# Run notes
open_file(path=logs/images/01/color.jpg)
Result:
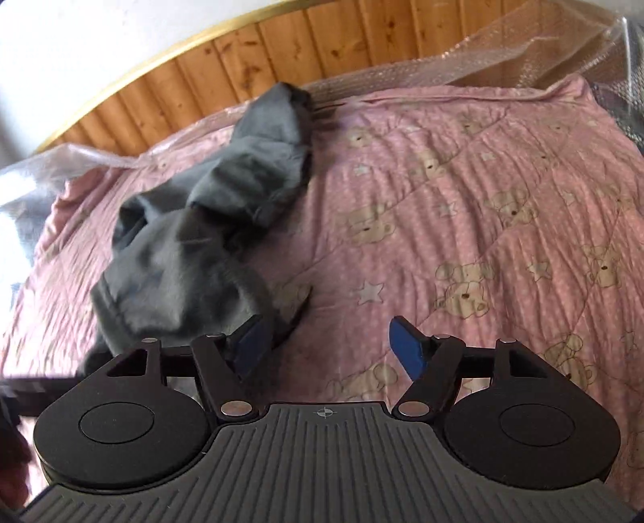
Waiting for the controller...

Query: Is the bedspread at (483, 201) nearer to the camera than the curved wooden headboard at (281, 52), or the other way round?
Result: the bedspread
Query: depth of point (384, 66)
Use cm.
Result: approximately 46.0 centimetres
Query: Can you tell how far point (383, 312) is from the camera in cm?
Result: approximately 25.4 centimetres
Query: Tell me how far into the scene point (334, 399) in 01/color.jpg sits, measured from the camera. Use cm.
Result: approximately 21.9 centimetres
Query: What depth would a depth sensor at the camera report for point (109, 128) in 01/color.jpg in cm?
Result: approximately 56.9 centimetres
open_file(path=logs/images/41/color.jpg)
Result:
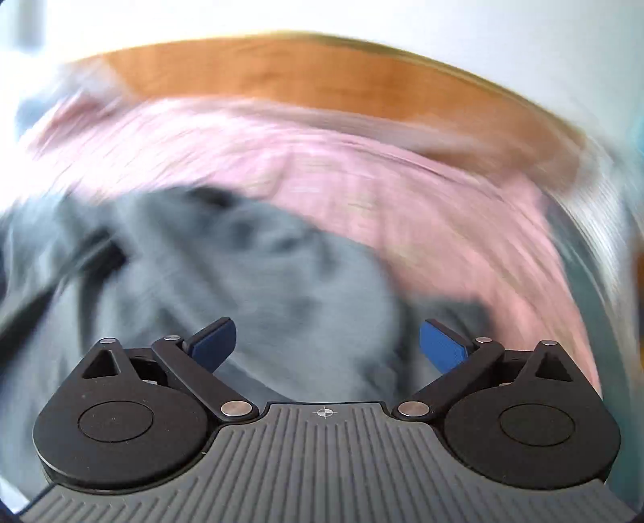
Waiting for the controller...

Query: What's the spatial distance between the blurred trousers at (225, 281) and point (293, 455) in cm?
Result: approximately 26.0 centimetres
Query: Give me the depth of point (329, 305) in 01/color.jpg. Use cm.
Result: approximately 27.3 centimetres
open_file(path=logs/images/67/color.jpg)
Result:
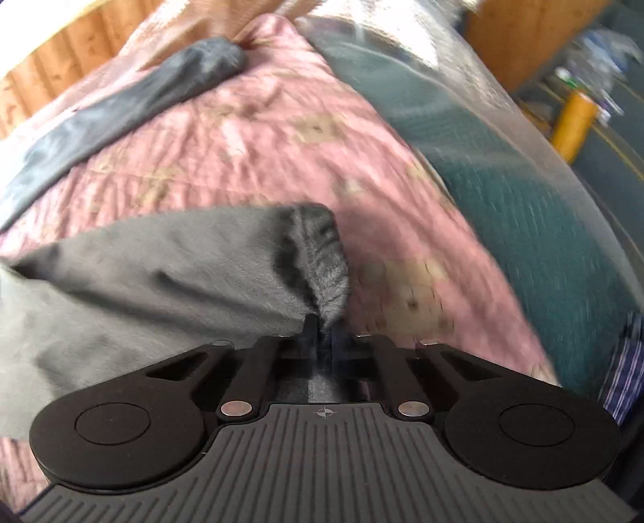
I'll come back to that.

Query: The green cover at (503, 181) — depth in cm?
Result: approximately 26.5 centimetres
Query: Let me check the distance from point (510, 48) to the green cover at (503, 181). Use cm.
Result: approximately 77.7 centimetres
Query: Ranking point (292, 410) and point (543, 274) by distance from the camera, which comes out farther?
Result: point (543, 274)
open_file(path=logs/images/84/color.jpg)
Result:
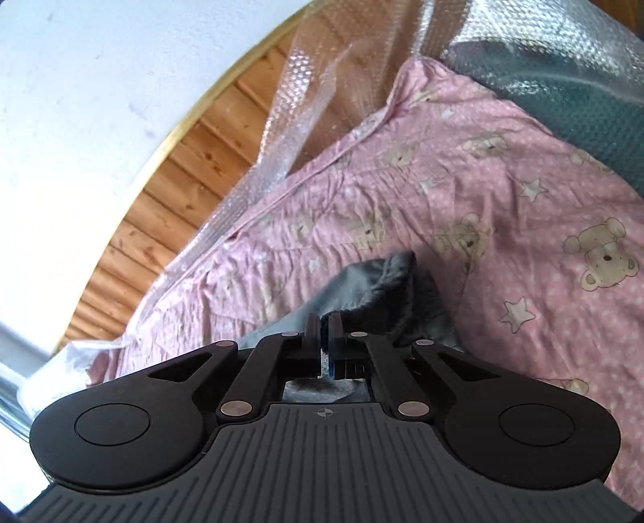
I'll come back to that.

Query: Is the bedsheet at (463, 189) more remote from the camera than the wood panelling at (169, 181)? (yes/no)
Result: no
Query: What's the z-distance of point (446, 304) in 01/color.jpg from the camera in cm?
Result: approximately 24.2 centimetres
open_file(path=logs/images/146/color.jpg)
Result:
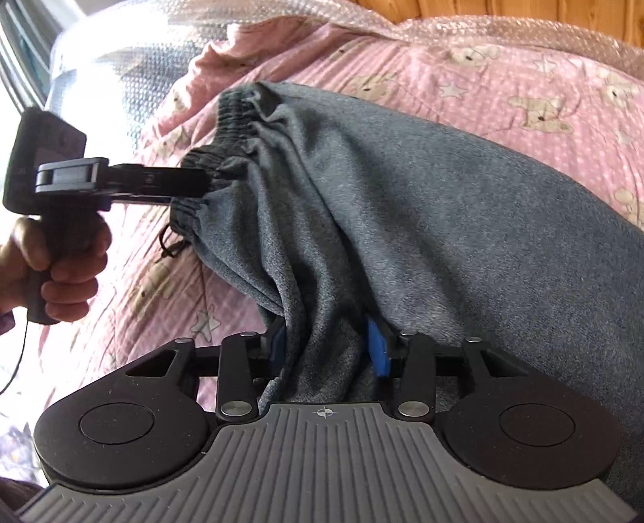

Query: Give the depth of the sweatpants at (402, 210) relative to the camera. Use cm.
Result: approximately 16.3 centimetres
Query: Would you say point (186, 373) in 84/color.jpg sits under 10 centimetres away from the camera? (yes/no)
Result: yes
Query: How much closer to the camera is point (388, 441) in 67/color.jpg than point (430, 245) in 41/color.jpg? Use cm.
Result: 32.9 centimetres
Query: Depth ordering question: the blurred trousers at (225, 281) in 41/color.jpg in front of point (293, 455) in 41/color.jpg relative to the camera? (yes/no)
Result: no
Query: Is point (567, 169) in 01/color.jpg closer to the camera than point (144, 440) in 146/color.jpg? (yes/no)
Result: no
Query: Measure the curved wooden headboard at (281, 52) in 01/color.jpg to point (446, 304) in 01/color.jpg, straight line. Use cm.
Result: approximately 50.0 centimetres
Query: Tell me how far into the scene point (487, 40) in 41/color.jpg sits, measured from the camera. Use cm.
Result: approximately 40.0 centimetres
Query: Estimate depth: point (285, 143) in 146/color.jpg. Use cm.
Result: approximately 20.7 centimetres
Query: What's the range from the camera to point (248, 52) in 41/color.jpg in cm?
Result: approximately 51.1 centimetres
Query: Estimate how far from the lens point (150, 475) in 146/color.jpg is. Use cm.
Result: approximately 3.5 centimetres
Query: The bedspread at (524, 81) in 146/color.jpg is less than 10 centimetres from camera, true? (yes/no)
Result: no
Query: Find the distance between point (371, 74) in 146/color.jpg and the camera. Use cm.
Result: approximately 29.8 centimetres
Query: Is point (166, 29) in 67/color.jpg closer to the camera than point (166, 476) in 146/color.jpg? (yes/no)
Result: no
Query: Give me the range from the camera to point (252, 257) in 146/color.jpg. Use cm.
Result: approximately 16.1 centimetres
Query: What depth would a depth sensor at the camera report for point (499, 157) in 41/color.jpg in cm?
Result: approximately 51.8 centimetres
